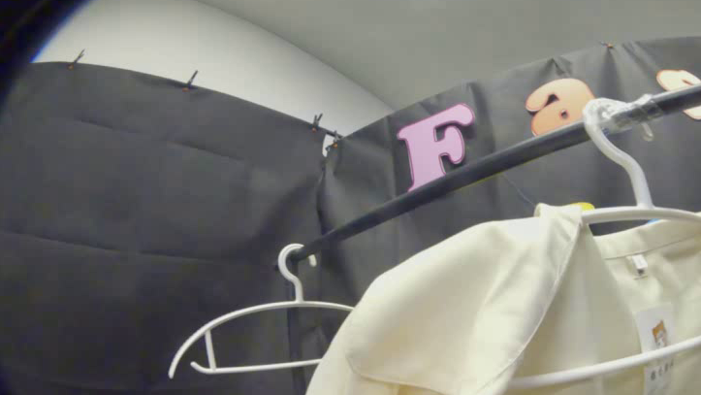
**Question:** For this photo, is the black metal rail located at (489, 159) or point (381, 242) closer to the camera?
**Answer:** The black metal rail located at (489, 159) is nearer the lens.

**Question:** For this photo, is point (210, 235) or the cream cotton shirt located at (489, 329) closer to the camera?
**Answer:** The cream cotton shirt located at (489, 329) is nearer the lens.

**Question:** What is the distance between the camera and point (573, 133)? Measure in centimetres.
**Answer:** Maybe 18.4 centimetres.

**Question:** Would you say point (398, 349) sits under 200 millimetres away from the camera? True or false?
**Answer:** True.

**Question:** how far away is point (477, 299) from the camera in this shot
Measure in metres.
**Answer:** Its depth is about 0.120 metres.

